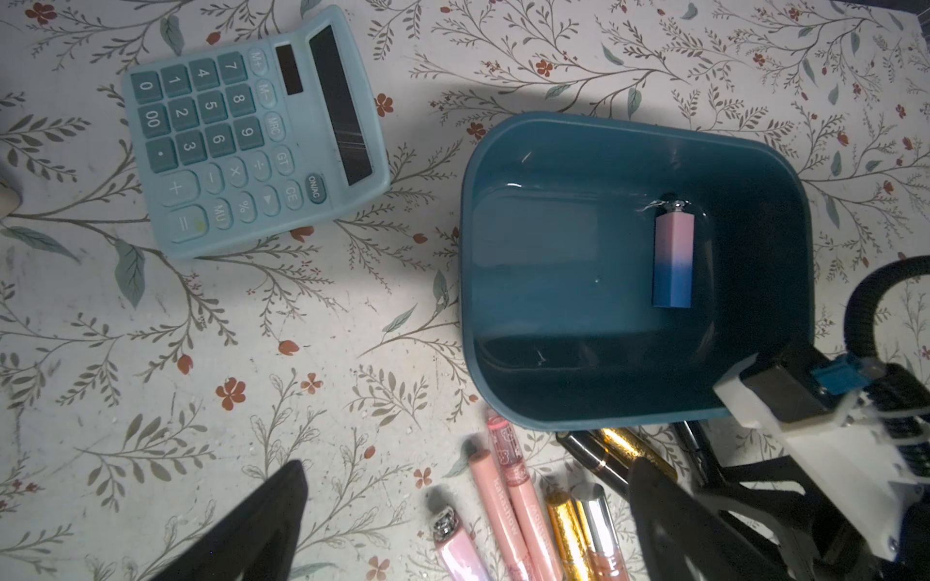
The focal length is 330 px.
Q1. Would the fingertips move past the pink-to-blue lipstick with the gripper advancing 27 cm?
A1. Yes.

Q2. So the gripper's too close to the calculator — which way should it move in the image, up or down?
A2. Down.

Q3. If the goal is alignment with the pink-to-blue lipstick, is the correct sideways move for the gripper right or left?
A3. Right.

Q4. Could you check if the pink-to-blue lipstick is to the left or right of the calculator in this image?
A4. Right.

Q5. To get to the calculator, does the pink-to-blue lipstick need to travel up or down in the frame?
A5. Up.

